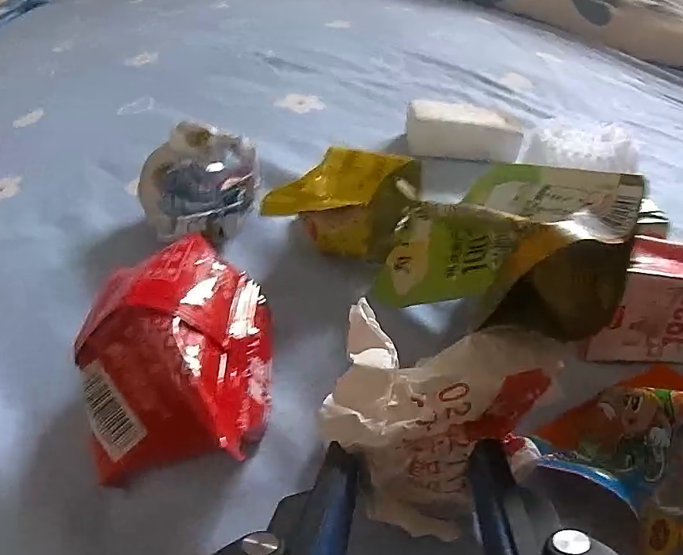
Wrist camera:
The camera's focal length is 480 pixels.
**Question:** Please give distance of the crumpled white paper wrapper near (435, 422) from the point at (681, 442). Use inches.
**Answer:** 3.2 inches

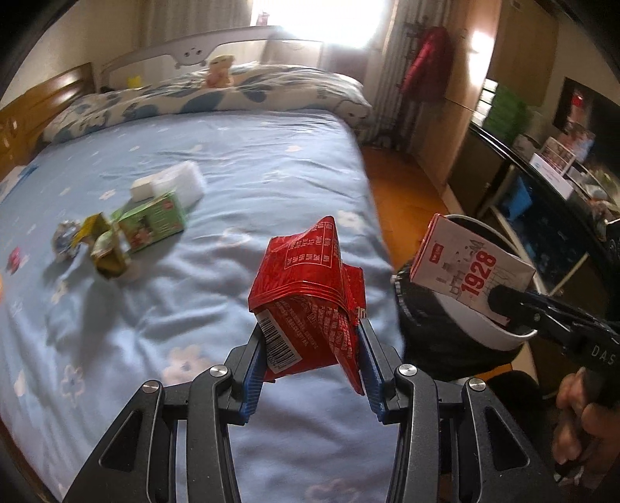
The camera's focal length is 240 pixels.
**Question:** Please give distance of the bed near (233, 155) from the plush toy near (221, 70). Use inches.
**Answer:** 30.8 inches

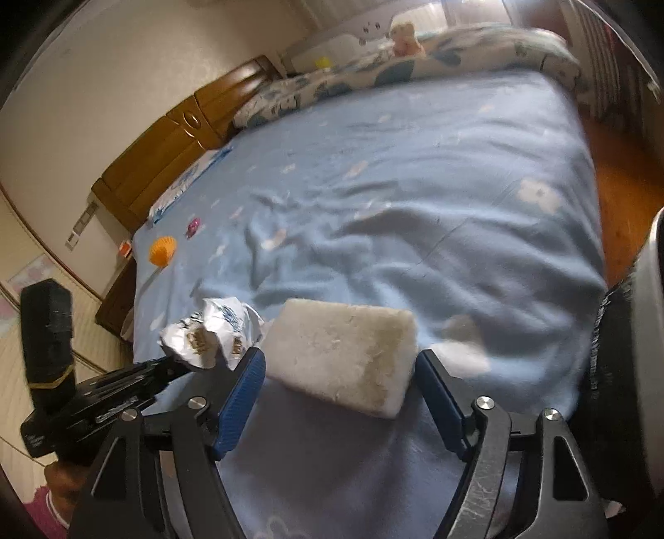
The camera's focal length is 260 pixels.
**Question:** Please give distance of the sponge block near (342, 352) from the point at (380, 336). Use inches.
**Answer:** 0.8 inches

